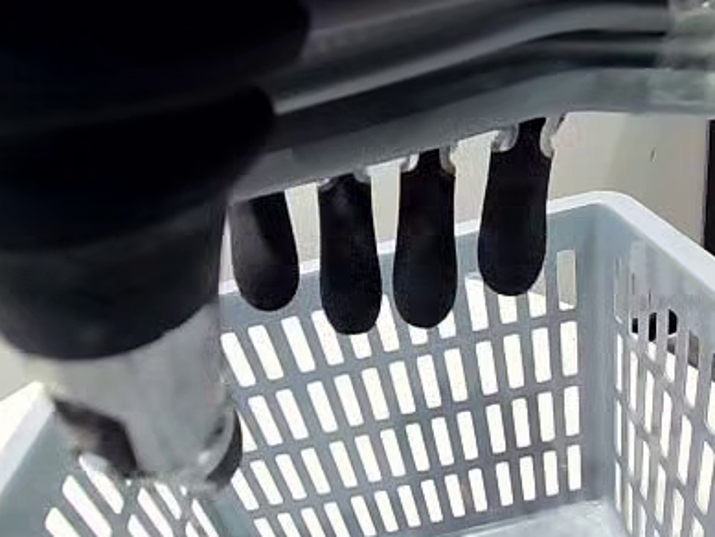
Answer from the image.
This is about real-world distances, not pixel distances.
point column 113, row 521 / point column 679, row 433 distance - 222 millimetres.
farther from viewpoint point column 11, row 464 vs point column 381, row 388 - Point column 381, row 388.
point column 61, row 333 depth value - 61 millimetres.
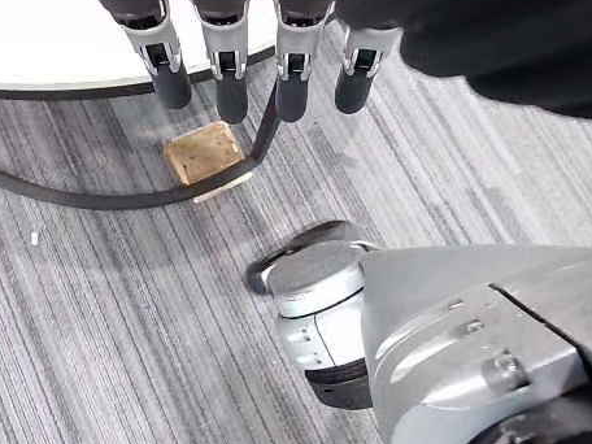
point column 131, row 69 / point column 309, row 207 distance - 385 millimetres.
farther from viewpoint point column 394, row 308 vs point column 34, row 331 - Point column 34, row 331.
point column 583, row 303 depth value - 153 millimetres.
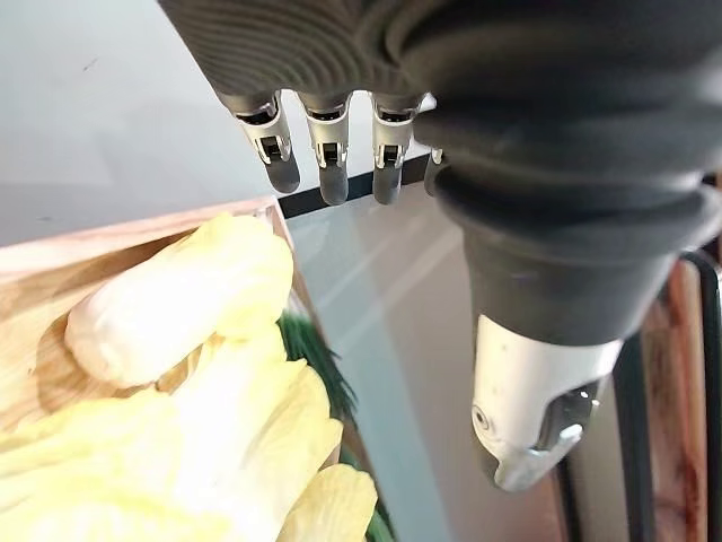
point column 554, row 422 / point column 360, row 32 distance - 96 millimetres.
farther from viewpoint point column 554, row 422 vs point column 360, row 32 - Point column 554, row 422.
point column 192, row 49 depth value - 81 millimetres.
